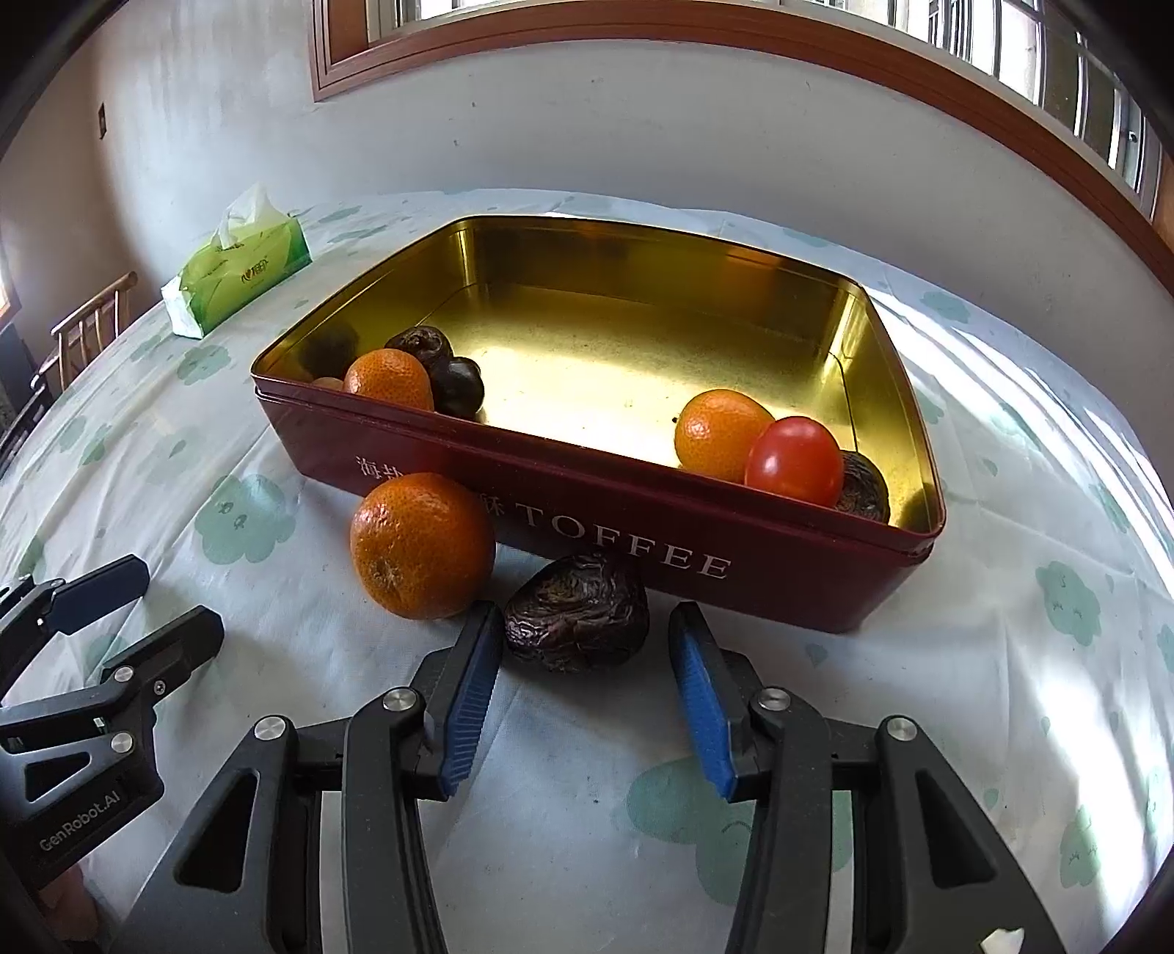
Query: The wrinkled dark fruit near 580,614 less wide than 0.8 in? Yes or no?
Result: no
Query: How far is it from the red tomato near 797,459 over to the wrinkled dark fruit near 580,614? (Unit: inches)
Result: 2.7
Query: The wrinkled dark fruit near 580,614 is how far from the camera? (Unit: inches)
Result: 4.0
